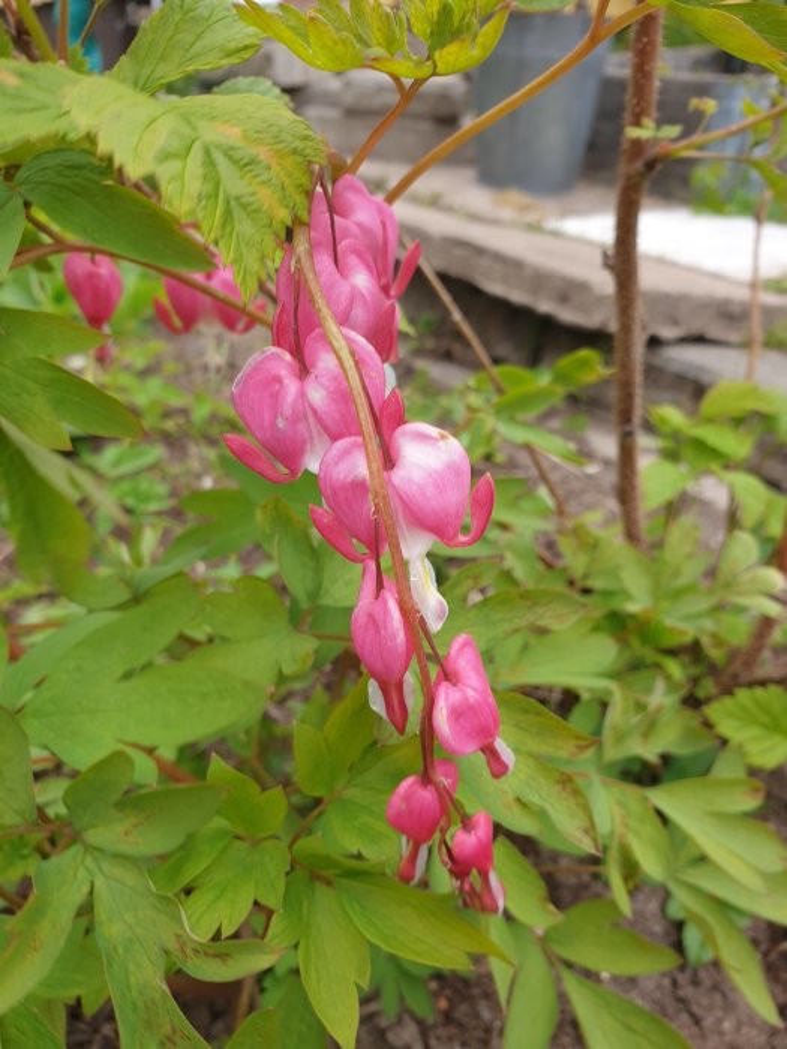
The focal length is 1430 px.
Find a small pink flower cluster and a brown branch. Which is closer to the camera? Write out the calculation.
Small pink flower cluster: pixel (417, 493), depth ≈ 25.3 cm
Brown branch: pixel (630, 271), depth ≈ 48.5 cm
Compare the depths: 25.3 < 48.5
Answer: small pink flower cluster
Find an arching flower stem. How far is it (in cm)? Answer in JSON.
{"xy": [374, 480], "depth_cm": 23.9}
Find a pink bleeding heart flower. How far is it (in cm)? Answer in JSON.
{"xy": [383, 642], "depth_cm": 24.7}
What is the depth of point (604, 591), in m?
0.551
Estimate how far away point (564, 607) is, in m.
0.339
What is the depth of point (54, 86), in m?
0.269
